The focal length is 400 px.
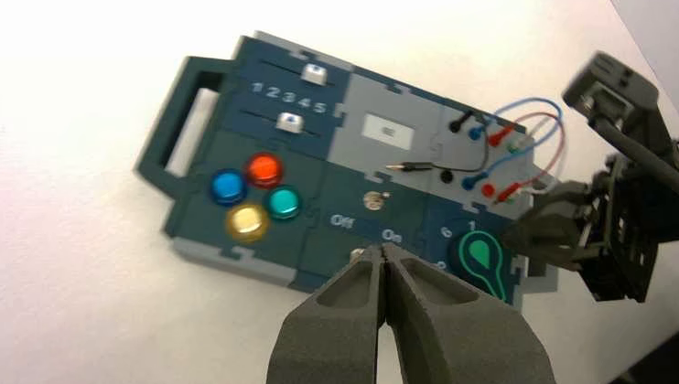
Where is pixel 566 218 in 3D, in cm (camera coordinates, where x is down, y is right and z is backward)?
(2.1, 17.3, -29.3)

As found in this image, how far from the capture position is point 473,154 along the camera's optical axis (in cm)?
40.8

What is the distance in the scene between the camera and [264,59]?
384mm

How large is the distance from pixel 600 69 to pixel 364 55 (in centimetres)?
31.7

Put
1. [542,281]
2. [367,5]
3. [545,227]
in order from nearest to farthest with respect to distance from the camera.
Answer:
[545,227], [542,281], [367,5]

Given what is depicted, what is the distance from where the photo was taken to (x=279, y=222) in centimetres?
34.3

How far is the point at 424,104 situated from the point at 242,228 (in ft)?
0.73

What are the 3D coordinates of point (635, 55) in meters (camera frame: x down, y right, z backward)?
(-0.222, 0.480, -0.616)

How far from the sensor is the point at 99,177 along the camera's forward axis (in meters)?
0.40

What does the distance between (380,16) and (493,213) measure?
30.8cm

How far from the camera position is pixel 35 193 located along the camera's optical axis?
15.03 inches

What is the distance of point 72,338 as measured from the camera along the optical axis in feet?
1.16

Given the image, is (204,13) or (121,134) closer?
(121,134)

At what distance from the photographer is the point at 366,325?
0.261 feet

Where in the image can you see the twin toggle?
(358, 254)

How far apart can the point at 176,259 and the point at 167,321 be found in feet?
0.19

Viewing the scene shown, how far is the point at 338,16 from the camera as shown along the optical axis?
0.52 m

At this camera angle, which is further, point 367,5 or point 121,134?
point 367,5
